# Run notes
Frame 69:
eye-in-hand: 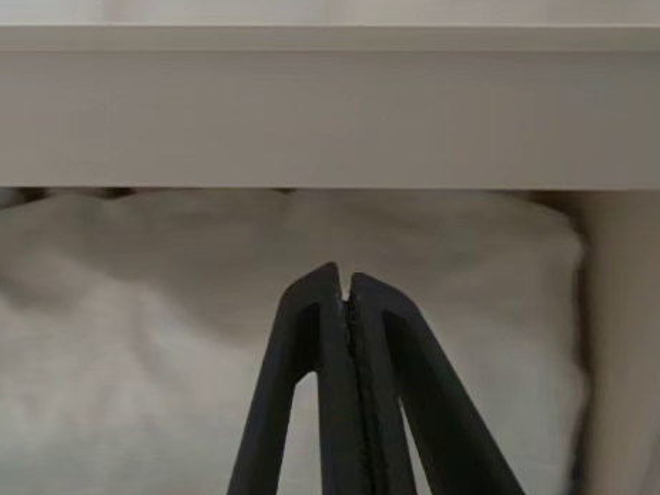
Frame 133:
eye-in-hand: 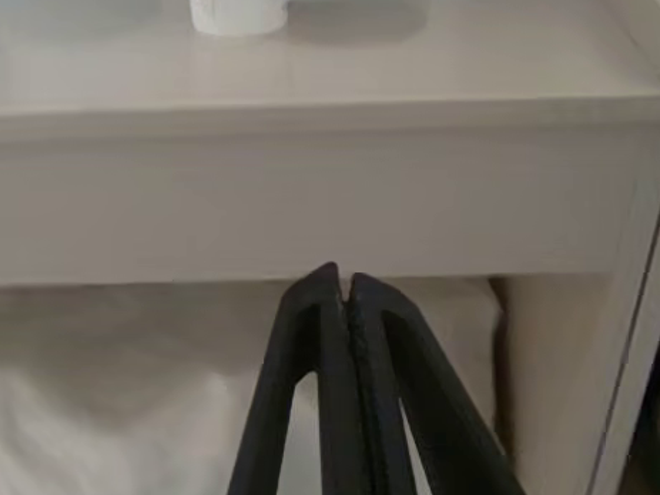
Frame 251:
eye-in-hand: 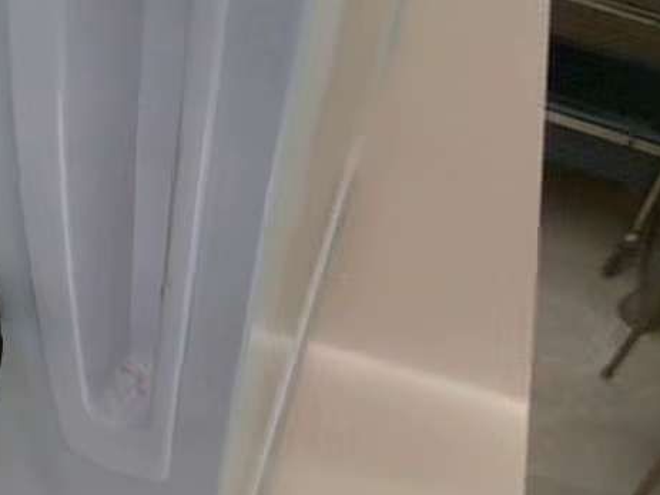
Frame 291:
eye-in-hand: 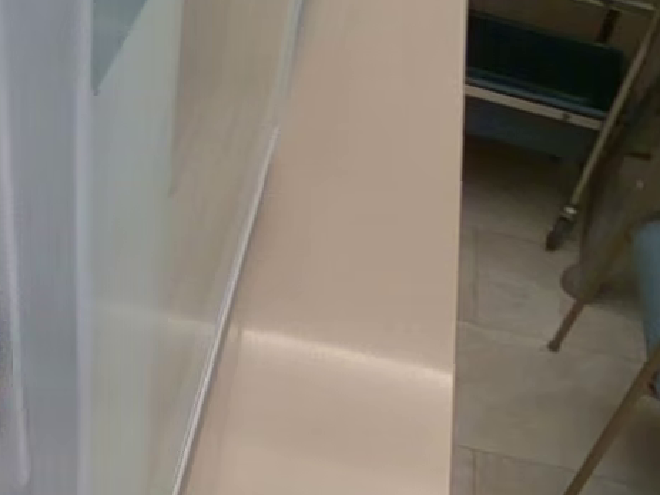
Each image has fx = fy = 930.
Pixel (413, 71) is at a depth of 68 centimetres.
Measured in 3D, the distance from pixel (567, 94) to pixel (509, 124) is 14 centimetres.
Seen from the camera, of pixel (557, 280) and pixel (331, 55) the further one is pixel (557, 280).
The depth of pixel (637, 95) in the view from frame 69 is 55 centimetres.
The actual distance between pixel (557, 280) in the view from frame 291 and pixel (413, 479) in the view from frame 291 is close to 173 centimetres.
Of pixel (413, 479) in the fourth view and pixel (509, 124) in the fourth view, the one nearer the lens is pixel (413, 479) in the fourth view.
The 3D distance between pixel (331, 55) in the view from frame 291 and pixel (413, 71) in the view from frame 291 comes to 6 centimetres.
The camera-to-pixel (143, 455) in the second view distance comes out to 69 centimetres.
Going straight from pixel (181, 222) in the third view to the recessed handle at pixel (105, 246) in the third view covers 1 centimetre.
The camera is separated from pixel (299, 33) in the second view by 51 centimetres.
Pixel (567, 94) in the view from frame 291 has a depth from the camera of 214 centimetres.
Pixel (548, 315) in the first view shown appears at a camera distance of 82 centimetres.
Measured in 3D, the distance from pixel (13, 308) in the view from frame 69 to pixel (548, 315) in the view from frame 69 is 47 centimetres.
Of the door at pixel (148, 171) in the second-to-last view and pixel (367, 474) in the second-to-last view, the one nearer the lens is the door at pixel (148, 171) in the second-to-last view.
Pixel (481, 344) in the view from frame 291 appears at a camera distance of 183 centimetres.
